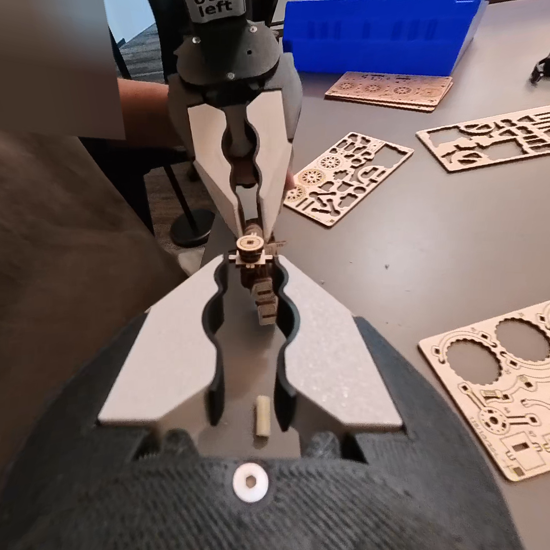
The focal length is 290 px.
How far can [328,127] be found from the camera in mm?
435

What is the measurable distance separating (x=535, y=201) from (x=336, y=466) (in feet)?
1.197

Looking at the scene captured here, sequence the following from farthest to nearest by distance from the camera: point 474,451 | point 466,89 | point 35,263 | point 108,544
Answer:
point 466,89, point 35,263, point 474,451, point 108,544

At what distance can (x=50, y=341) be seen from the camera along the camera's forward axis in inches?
7.68

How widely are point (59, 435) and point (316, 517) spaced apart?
0.173 feet

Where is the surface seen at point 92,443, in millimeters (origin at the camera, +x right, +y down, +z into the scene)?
(-37, 34, 55)

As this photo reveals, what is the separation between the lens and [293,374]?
7.4 cm

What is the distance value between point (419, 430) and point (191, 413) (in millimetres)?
50

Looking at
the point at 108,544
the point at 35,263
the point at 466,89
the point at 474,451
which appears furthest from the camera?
the point at 466,89

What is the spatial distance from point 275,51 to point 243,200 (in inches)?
6.53

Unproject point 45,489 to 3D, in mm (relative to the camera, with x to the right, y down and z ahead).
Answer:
(-41, 39, 48)

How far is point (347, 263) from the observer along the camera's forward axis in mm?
282

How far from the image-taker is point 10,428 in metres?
0.159

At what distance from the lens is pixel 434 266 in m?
0.271

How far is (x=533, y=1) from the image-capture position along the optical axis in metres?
0.630

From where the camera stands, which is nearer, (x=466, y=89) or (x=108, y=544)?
(x=108, y=544)

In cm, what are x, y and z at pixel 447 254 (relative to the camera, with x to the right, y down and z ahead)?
(15.4, -1.8, 27.7)

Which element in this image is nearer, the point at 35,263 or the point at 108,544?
the point at 108,544

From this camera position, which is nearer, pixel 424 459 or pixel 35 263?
pixel 424 459

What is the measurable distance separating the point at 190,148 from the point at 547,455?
285 mm

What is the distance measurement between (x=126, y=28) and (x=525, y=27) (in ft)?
14.384

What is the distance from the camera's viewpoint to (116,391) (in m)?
0.066

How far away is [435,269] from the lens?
26.9 centimetres
